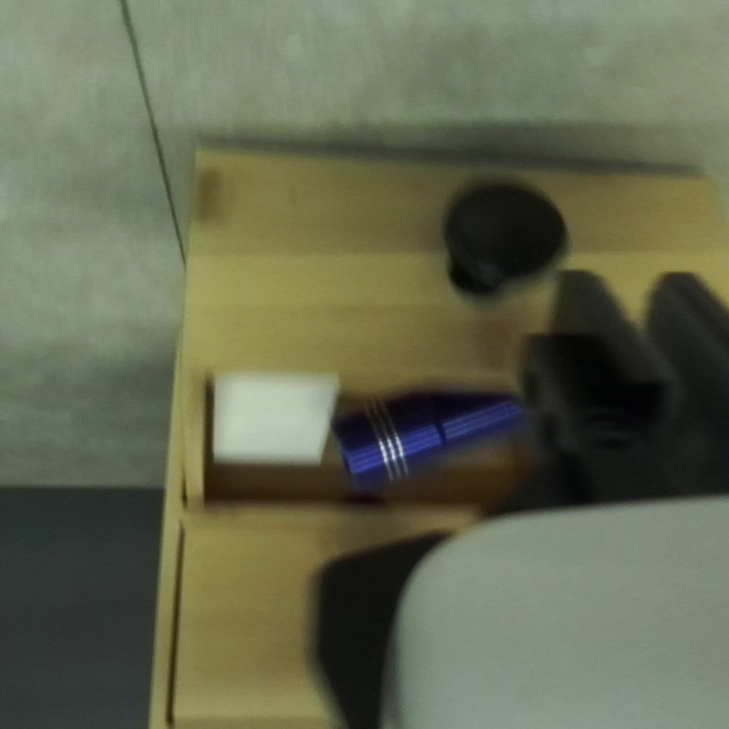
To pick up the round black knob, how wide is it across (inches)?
approx. 1.3 inches
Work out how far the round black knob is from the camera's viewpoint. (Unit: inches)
approx. 8.8 inches
